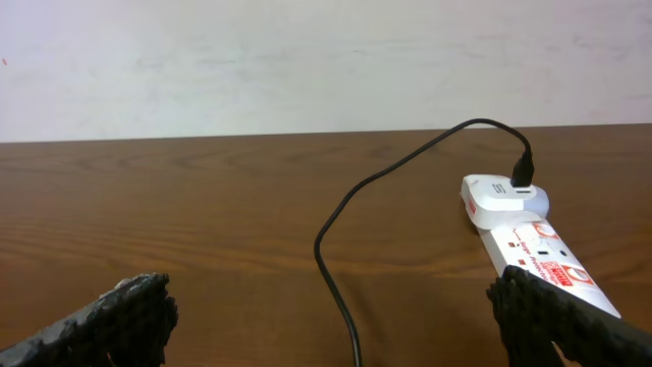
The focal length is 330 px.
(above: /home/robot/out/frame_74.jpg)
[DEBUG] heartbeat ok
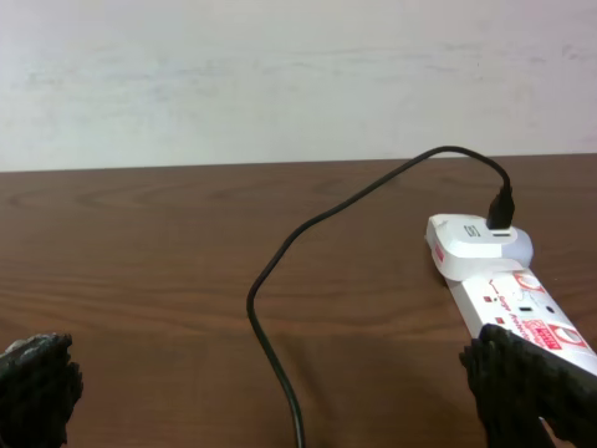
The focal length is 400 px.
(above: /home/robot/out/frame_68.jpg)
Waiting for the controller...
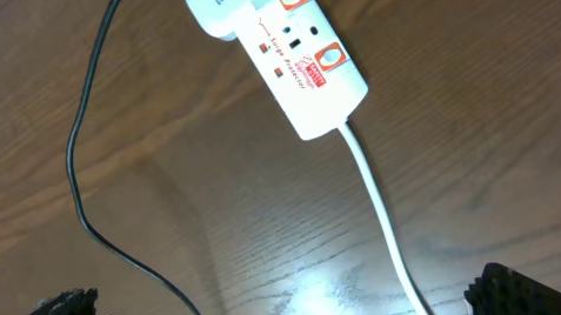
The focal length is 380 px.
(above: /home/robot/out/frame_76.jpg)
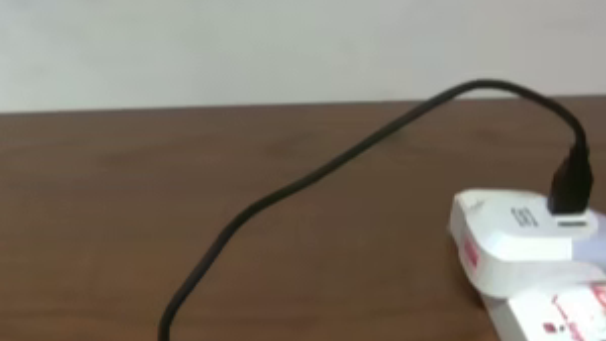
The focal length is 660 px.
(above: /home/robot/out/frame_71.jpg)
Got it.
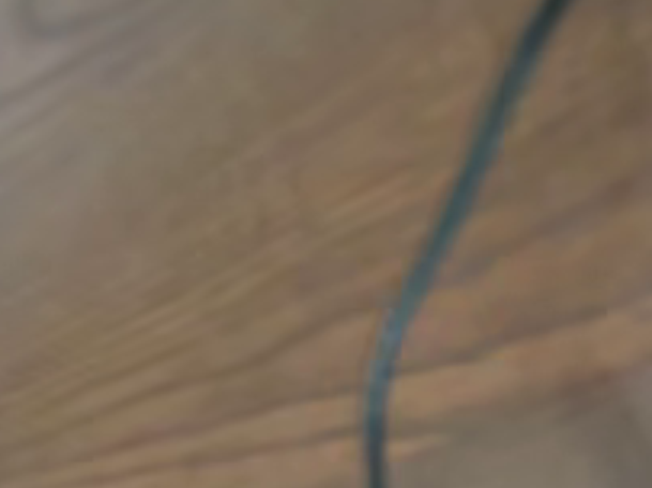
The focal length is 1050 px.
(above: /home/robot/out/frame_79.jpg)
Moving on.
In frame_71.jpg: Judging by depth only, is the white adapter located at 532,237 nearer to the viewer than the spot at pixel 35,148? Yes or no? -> Yes.
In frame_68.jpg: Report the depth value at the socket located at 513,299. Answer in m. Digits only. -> 0.316
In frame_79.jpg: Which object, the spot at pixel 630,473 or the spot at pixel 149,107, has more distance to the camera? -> spot at pixel 149,107
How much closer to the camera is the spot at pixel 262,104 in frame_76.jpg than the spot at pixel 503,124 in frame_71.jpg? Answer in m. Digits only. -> 0.240
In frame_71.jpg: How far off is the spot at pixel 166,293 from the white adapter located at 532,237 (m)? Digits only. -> 0.195
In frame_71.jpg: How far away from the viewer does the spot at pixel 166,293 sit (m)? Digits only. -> 0.375
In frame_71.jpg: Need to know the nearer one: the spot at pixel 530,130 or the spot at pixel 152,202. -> spot at pixel 152,202
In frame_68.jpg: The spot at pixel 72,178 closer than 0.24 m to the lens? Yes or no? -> No.
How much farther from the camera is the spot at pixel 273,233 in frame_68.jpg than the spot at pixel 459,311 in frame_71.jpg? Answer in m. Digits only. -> 0.081
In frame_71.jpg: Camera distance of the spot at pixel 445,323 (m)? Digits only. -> 0.359
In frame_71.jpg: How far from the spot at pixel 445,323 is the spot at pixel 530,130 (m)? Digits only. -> 0.252
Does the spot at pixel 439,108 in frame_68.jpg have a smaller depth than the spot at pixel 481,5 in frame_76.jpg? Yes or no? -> No.
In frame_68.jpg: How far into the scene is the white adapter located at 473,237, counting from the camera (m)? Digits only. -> 0.329
